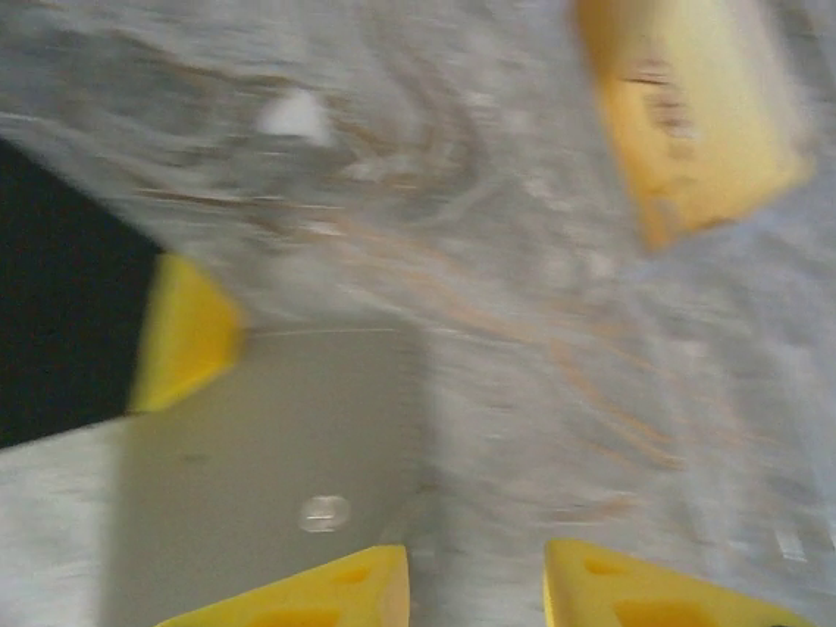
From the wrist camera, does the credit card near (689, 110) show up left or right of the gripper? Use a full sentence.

To bring the tool in line with the credit card near (689, 110), nudge it right.

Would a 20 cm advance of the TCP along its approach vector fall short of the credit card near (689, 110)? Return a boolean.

False

